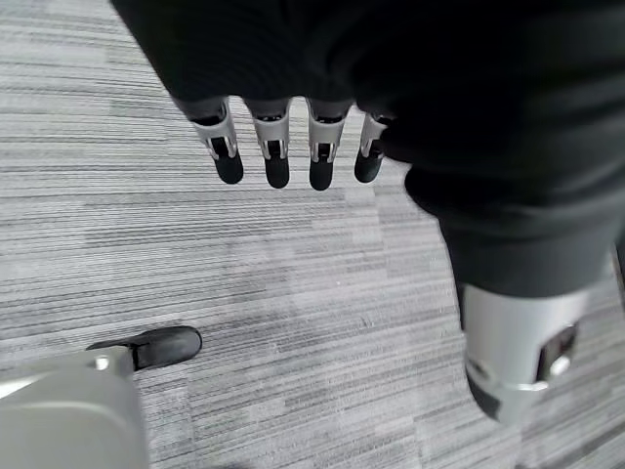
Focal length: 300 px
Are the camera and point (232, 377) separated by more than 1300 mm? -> No
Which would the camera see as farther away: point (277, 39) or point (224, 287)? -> Point (224, 287)
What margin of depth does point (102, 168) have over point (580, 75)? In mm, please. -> 510 mm
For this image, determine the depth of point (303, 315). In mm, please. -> 636 mm
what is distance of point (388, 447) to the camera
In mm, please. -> 663 mm
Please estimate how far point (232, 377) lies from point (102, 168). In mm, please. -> 448 mm
